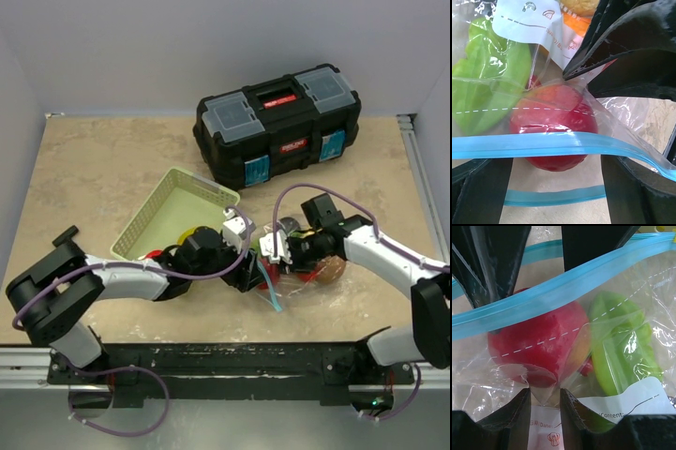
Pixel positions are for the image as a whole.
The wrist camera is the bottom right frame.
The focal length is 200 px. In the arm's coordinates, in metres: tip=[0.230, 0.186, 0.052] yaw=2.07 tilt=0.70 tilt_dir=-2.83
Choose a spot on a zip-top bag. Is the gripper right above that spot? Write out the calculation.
Zip-top bag: at (463, 361)
Where the gripper would land: (545, 390)
Error right in the image: about -0.067 m
Error up in the image: about 0.015 m
Image right, in the arm's axes = (cos(yaw), sin(yaw)) = (cos(2.07), sin(2.07)) = (-0.479, 0.878)
Image up, in the arm's axes = (-sin(yaw), cos(yaw)) = (-0.878, -0.479)
Move = error right * image right + error up * image up = -0.067 * (-0.479, 0.878) + 0.015 * (-0.878, -0.479) = (0.019, -0.066) m
New position = tip + move = (0.230, 0.186) + (0.019, -0.066) = (0.249, 0.120) m
Length of the move = sqrt(0.019^2 + (-0.066)^2) = 0.069 m
Lined up (within 0.02 m)? 0.069 >= 0.02, so no
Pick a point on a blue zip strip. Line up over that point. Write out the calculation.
Blue zip strip: at (463, 319)
Where the gripper would land: (545, 390)
Error right in the image: about -0.041 m
Error up in the image: about 0.048 m
Image right, in the arm's axes = (cos(yaw), sin(yaw)) = (cos(2.07), sin(2.07)) = (-0.479, 0.878)
Image up, in the arm's axes = (-sin(yaw), cos(yaw)) = (-0.878, -0.479)
Move = error right * image right + error up * image up = -0.041 * (-0.479, 0.878) + 0.048 * (-0.878, -0.479) = (-0.023, -0.059) m
New position = tip + move = (0.230, 0.186) + (-0.023, -0.059) = (0.207, 0.127) m
Length of the move = sqrt((-0.023)^2 + (-0.059)^2) = 0.063 m
Already lined up (within 0.02 m)? 0.063 >= 0.02, so no
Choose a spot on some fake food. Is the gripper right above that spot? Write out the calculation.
Fake food: at (538, 343)
Where the gripper would land: (545, 390)
Error right in the image: about -0.008 m
Error up in the image: about 0.035 m
Image right, in the arm's axes = (cos(yaw), sin(yaw)) = (cos(2.07), sin(2.07)) = (-0.479, 0.878)
Image up, in the arm's axes = (-sin(yaw), cos(yaw)) = (-0.878, -0.479)
Move = error right * image right + error up * image up = -0.008 * (-0.479, 0.878) + 0.035 * (-0.878, -0.479) = (-0.027, -0.024) m
New position = tip + move = (0.230, 0.186) + (-0.027, -0.024) = (0.203, 0.162) m
Length of the move = sqrt((-0.027)^2 + (-0.024)^2) = 0.036 m
Lined up (within 0.02 m)? 0.036 >= 0.02, so no
